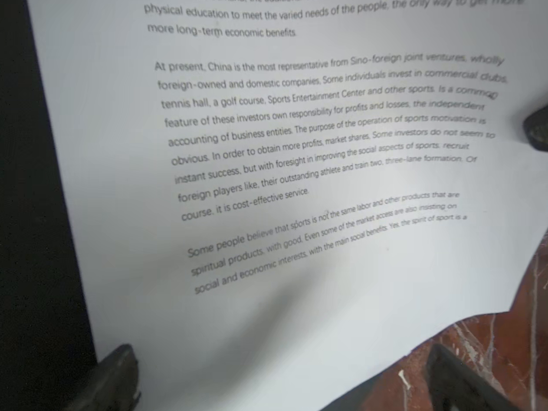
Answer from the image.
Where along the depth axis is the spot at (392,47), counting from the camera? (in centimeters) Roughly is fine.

about 13 cm

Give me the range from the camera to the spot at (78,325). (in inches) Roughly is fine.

about 4 in

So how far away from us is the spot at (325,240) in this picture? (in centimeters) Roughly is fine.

about 13 cm

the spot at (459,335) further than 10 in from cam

no

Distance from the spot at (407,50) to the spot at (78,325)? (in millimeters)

about 159 mm

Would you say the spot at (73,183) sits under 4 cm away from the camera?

no

